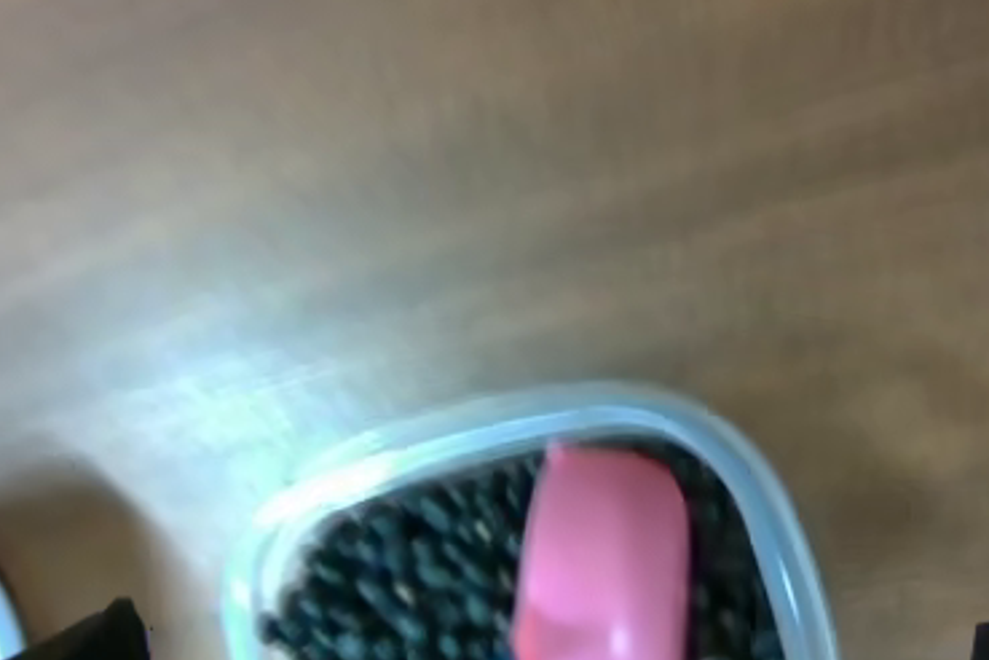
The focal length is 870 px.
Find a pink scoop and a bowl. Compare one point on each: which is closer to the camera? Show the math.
Pink scoop: at (599, 610), depth ≈ 20.5 cm
Bowl: at (344, 470), depth ≈ 24.0 cm
Depths: 20.5 < 24.0
Answer: pink scoop
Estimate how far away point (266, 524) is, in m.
0.24
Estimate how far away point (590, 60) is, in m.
0.29
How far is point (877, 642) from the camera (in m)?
0.25
